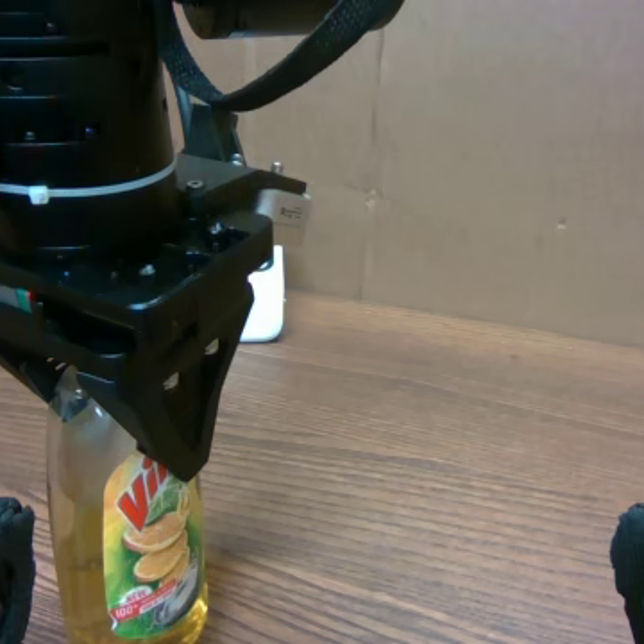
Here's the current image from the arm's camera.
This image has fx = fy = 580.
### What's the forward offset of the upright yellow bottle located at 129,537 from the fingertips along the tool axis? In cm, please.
roughly 9.2 centimetres

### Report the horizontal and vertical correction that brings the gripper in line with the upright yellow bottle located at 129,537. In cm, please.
left by 8.0 centimetres, down by 9.5 centimetres

